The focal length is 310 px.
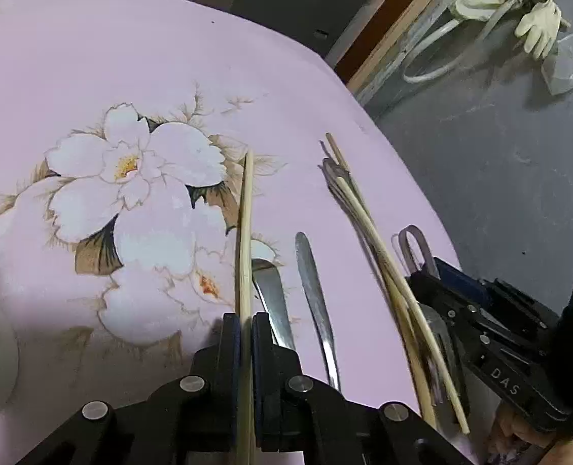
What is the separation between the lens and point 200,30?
0.843 ft

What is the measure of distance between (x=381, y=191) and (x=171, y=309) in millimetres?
204

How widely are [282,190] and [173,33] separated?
189mm

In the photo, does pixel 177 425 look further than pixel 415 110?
No

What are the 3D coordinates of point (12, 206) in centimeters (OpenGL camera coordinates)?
(-12.0, 1.3, -9.8)

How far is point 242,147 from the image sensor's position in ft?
0.643

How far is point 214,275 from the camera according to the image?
13.6cm

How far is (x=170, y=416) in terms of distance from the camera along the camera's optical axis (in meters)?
0.061

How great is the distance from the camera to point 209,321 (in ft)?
0.401

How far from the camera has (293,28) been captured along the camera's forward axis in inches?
37.51

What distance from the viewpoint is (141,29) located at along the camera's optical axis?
0.211 meters

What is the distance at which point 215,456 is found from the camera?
0.094 metres

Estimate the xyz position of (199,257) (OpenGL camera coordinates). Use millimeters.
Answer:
(-39, -11, -136)

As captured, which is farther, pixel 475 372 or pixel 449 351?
pixel 449 351

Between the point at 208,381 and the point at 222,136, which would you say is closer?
the point at 208,381

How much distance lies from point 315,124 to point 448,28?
623mm

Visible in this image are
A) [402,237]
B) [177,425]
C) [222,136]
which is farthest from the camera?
[402,237]

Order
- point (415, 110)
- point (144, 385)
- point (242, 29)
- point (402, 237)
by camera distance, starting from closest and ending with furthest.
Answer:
point (144, 385), point (402, 237), point (242, 29), point (415, 110)

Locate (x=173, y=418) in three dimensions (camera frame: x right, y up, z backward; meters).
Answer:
(-0.025, -0.044, -0.060)

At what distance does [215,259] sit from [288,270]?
1.64 inches

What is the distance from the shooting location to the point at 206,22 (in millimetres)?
274

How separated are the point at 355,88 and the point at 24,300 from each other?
37.75 inches

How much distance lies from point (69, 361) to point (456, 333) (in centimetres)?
19.6
